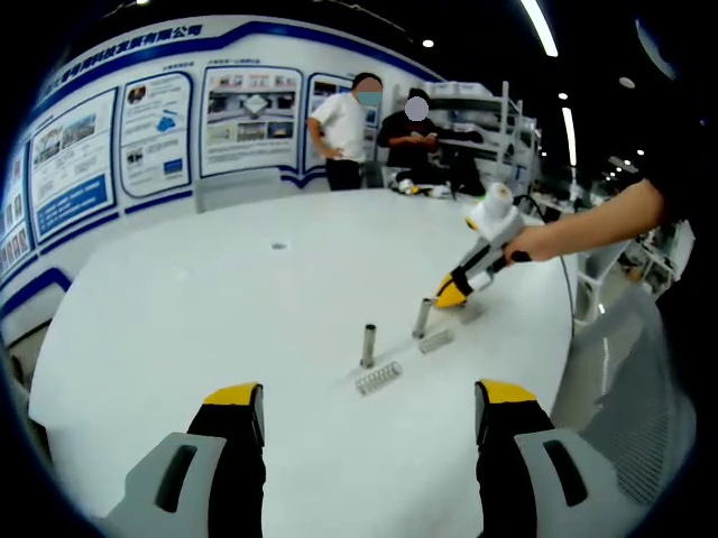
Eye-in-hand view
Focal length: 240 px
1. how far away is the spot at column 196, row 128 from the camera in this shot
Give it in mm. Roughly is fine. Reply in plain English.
It's 1323 mm away.
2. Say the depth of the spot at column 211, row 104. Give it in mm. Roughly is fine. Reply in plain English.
Approximately 1295 mm.
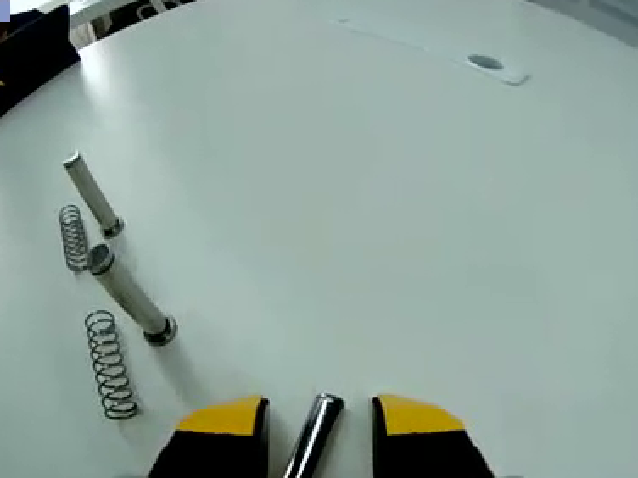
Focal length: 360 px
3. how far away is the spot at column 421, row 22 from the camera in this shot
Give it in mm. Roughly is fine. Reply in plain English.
It's 424 mm away.
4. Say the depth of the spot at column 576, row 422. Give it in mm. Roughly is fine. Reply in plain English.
Approximately 108 mm.
